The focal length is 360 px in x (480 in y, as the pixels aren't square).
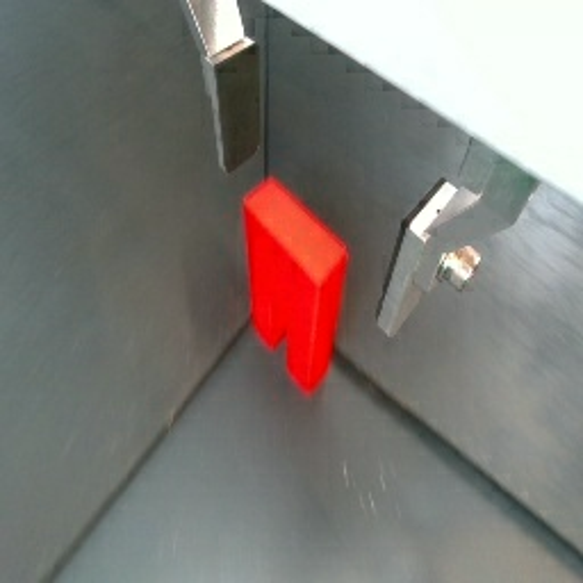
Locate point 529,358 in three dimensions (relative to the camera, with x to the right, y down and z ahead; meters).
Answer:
(0.151, 0.030, 0.218)

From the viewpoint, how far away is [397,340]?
252 mm

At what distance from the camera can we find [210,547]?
0.219 metres

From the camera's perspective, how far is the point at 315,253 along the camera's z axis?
19.3 centimetres

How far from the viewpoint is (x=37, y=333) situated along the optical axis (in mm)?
201

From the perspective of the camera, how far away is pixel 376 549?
0.219m

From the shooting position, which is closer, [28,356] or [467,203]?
[467,203]

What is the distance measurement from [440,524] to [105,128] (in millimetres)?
284

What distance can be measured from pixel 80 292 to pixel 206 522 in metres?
0.132

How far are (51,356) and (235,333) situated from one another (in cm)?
12.2

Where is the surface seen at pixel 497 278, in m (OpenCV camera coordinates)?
(0.136, -0.007, 0.225)

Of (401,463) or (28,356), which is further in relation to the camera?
(401,463)

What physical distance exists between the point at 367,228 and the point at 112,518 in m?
0.225

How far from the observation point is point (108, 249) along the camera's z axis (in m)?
0.223

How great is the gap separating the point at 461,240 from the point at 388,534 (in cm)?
17.6

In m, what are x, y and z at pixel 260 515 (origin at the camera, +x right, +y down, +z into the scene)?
(-0.015, 0.107, 0.228)

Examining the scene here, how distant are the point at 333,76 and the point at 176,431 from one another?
229 millimetres

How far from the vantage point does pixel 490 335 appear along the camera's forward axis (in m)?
0.227

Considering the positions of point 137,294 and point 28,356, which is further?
point 137,294

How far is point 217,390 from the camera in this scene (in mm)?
266

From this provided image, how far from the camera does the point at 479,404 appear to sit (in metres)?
0.230

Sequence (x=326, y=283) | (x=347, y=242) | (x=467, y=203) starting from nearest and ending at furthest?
(x=467, y=203) < (x=326, y=283) < (x=347, y=242)

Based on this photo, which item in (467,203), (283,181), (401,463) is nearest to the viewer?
(467,203)
